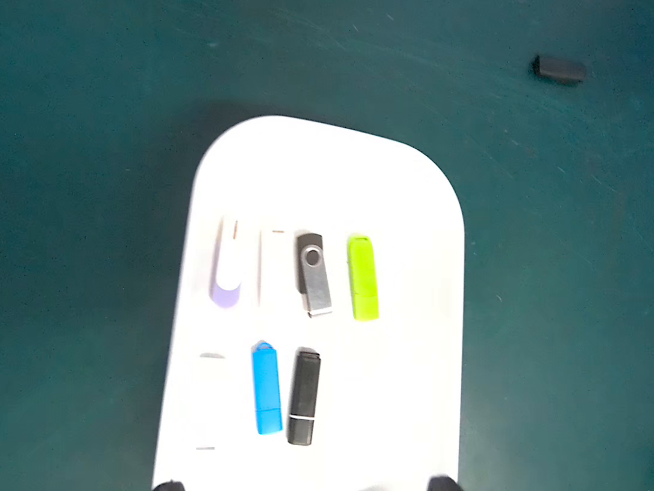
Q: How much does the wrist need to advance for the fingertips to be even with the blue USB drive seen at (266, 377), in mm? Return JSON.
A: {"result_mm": 138}
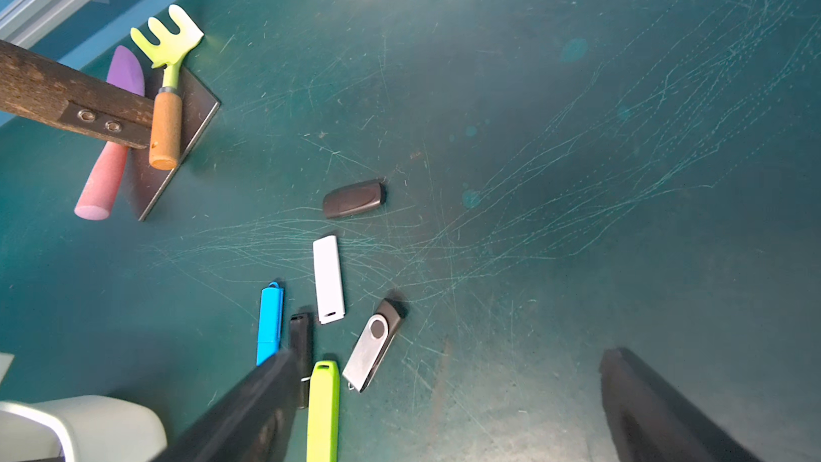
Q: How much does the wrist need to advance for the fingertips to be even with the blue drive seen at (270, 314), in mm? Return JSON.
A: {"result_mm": 131}
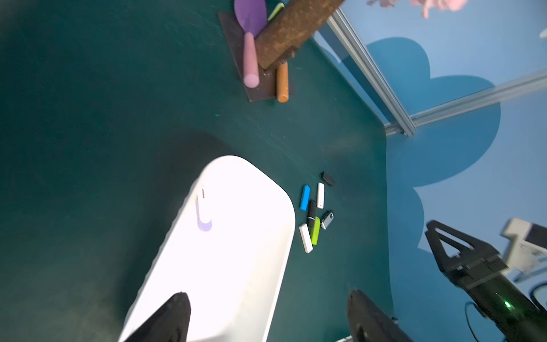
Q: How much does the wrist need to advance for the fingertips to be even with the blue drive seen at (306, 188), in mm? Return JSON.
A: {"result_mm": 301}
